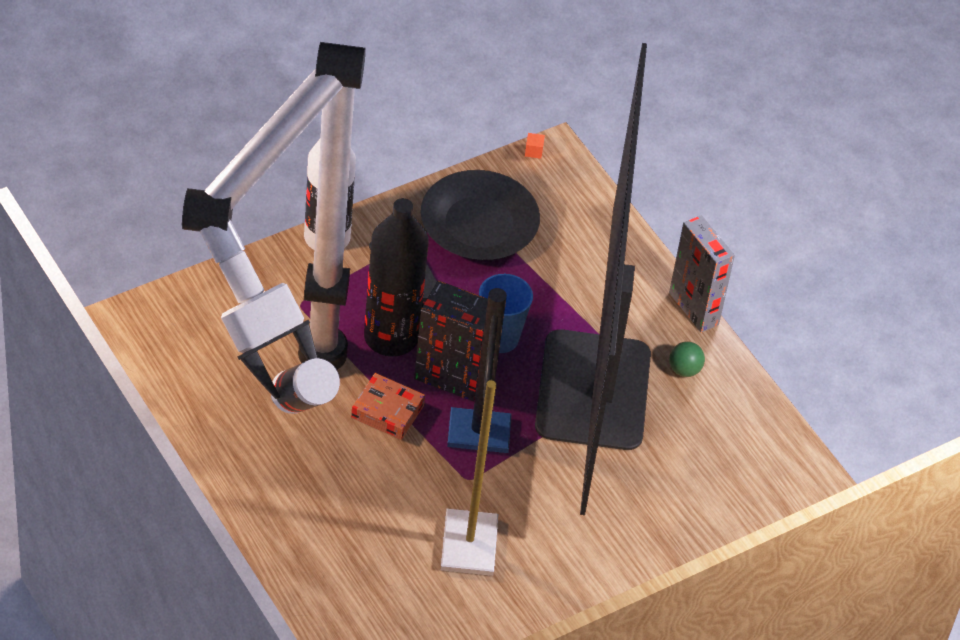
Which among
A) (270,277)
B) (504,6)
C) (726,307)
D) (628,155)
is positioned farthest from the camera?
(504,6)

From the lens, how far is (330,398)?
4.055 m

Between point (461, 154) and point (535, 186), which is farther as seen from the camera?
point (461, 154)

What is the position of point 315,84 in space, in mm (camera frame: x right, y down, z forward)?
(-230, -329, 4096)

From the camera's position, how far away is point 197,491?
404.4 centimetres

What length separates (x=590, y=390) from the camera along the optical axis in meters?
4.623

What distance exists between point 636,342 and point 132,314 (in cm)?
80.5

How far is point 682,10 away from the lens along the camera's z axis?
243.33 inches

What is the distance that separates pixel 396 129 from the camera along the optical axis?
5.896 metres

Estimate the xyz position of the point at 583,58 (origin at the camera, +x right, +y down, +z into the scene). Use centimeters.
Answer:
(21.4, -54.1, 606.6)

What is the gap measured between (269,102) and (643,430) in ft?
5.302

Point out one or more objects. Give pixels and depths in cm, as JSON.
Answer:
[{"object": "ball", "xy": [687, 359], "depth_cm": 462.8}, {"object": "block", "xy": [534, 145], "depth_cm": 492.4}]

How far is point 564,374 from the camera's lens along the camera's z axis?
4639 mm

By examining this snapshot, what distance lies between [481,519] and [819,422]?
1245 mm

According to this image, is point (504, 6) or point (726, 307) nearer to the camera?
point (726, 307)

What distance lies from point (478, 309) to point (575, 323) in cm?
27.5

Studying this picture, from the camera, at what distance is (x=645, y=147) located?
19.423 ft

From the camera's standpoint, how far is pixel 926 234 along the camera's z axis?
19.132ft
